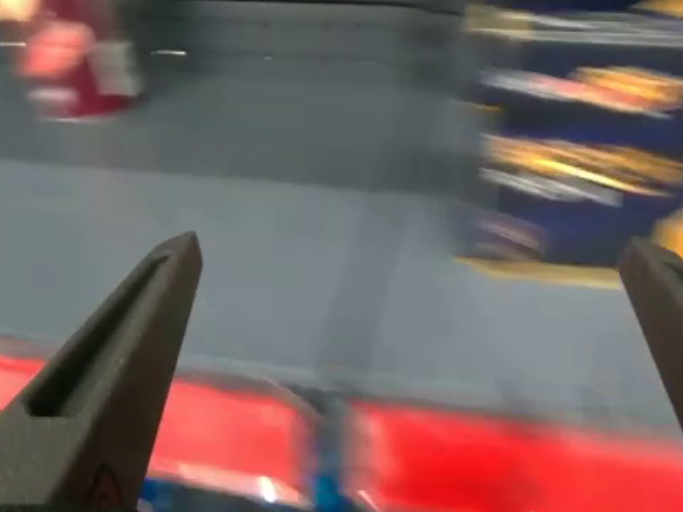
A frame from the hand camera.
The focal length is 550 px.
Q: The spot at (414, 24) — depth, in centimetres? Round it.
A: About 41 centimetres from the camera.
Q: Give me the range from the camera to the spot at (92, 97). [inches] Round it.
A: 16 inches from the camera.
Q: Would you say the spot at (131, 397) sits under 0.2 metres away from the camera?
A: yes
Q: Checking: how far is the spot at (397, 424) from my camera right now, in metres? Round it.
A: Somewhere near 0.22 metres.
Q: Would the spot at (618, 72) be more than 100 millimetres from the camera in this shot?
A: yes
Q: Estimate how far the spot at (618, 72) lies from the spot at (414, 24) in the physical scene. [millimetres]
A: Estimated: 236 millimetres.
